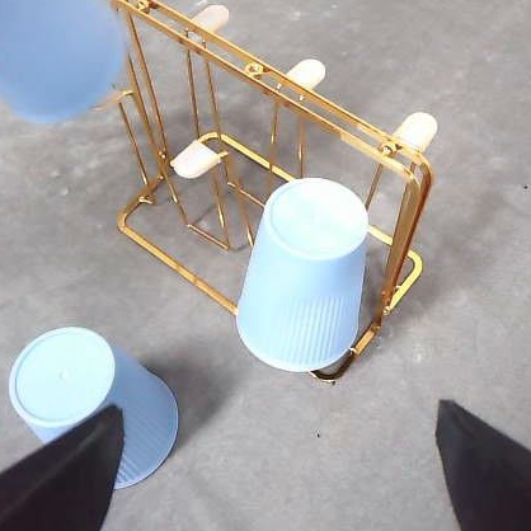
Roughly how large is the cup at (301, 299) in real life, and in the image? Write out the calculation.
Real size ≈ 11.6 cm
Edge pixels: (285, 368), (331, 182)
Apparent size = √((331 − 285)² + (368 − 182)²) = 192 px
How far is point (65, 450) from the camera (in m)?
0.099
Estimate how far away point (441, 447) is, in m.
0.120
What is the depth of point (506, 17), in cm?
58.6
